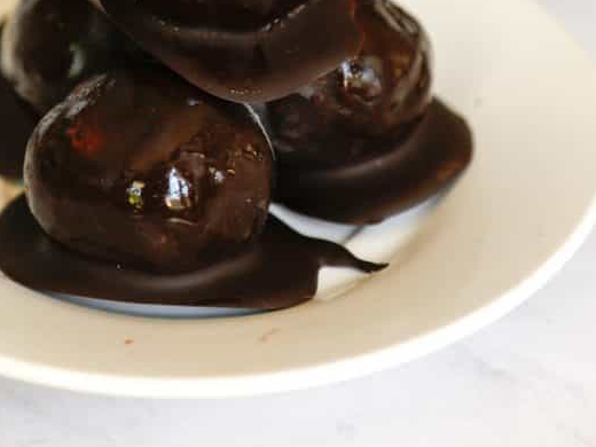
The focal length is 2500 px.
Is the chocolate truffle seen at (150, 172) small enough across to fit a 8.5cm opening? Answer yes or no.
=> Yes
